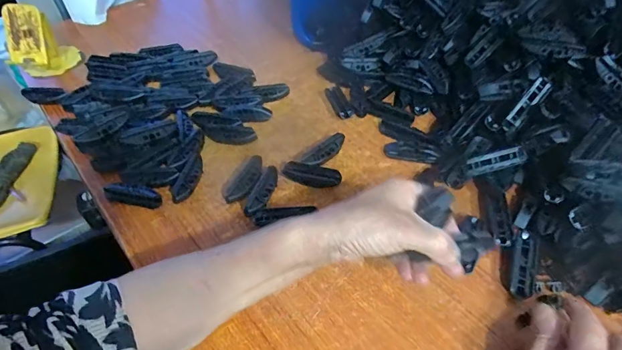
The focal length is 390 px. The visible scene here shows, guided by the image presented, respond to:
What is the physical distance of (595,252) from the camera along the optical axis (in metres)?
0.378

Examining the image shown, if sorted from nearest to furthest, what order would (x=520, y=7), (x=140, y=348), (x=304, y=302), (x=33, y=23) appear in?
(x=140, y=348) < (x=304, y=302) < (x=520, y=7) < (x=33, y=23)

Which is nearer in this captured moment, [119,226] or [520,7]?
[119,226]

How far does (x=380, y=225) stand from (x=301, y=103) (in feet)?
1.036

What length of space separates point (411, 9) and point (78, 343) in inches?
23.71

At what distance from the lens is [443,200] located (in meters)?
0.328

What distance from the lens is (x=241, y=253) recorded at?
12.94 inches

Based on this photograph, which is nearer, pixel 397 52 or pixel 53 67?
pixel 397 52

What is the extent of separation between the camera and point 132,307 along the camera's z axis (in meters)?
0.313

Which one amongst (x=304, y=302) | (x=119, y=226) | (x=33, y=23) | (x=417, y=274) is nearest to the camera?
(x=417, y=274)

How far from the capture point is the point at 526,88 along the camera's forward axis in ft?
1.543

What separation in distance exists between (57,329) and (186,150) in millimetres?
265

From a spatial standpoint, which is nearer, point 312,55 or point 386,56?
point 386,56

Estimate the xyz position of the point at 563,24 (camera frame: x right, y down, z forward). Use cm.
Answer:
(31.5, -18.8, 48.5)

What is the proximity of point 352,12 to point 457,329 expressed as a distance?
1.652 ft

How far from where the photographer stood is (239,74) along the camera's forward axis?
1.968 feet

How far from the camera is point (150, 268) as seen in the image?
1.104 feet

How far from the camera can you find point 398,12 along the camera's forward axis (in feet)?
2.015

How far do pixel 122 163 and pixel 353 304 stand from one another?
0.332 m

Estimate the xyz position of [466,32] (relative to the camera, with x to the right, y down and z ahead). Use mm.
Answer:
(226, -208, 566)

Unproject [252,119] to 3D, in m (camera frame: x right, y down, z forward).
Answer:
(-0.083, -0.079, 0.550)

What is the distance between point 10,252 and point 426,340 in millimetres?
852

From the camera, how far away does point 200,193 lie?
476 millimetres
